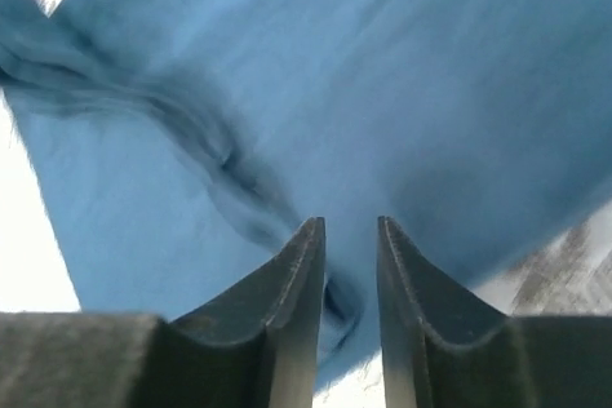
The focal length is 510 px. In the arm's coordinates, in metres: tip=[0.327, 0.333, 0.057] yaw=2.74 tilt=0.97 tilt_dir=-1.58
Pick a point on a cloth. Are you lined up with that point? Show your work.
Cloth: at (426, 58)
Where the gripper would land if it went straight down: (399, 218)
Gap right in the picture: about 0.011 m
Gap up in the picture: about 0.055 m
Picture right, in the arm's axes = (cos(yaw), sin(yaw)) = (cos(2.74), sin(2.74)) = (-0.920, 0.391)
Picture up, in the arm's axes = (-sin(yaw), cos(yaw)) = (-0.391, -0.920)
Move = gap right * picture right + gap up * picture up = 0.011 * (-0.920, 0.391) + 0.055 * (-0.391, -0.920) = (-0.032, -0.046) m
Goal = tip + move = (0.327, 0.333) + (-0.032, -0.046) = (0.295, 0.287) m
Distance to move = sqrt((-0.032)^2 + (-0.046)^2) = 0.056 m
Lined up (within 0.02 m)? 0.056 >= 0.02, so no
